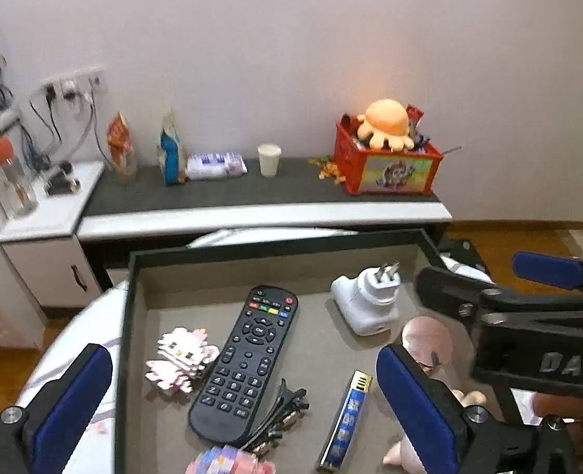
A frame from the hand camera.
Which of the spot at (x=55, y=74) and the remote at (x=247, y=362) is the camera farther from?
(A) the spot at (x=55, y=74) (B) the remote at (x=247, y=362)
A
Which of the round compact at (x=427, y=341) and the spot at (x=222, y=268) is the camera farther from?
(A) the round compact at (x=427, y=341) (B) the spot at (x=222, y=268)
B
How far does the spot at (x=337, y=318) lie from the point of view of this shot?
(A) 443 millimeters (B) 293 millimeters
B
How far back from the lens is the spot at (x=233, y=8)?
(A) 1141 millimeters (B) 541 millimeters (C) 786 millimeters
C
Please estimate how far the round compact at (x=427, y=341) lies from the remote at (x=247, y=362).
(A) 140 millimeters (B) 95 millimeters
A
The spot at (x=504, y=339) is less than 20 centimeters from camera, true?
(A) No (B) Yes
B
